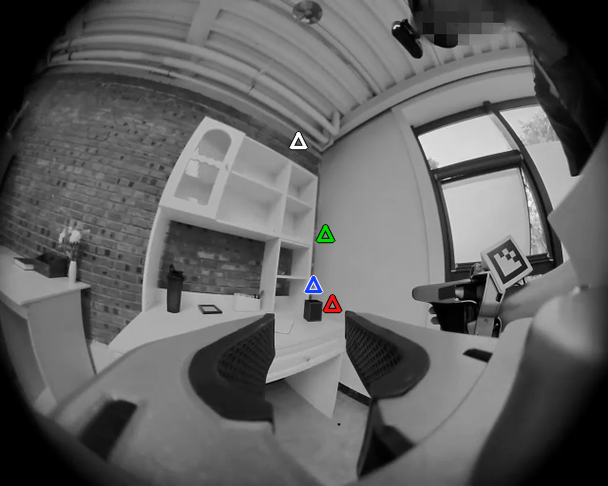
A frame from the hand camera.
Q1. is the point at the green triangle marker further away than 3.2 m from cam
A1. Nope

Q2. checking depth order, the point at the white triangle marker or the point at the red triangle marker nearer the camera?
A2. The point at the red triangle marker

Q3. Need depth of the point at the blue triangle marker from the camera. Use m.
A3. 1.44 m

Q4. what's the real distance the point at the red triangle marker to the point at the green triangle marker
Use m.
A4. 0.68 m

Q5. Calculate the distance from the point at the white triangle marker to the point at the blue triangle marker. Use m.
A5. 1.69 m

